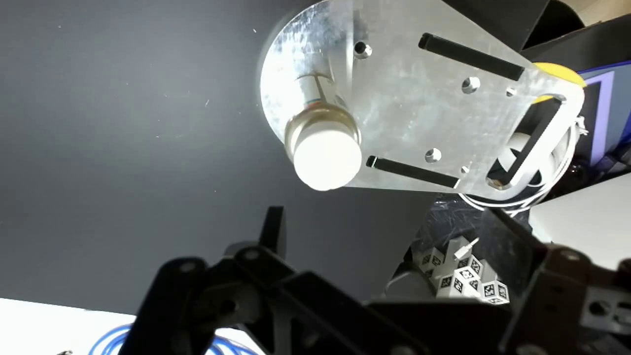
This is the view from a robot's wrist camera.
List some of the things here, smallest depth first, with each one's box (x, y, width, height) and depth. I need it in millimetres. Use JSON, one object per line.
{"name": "silver metal plate", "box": [260, 0, 324, 200], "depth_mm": 309}
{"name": "yellow round object", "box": [534, 63, 53, 41], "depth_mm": 555}
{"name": "white marker cube", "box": [436, 274, 39, 24], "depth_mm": 609}
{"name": "white marker cube", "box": [454, 255, 29, 27], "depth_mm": 627}
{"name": "white marker cube", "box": [414, 248, 31, 24], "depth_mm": 687}

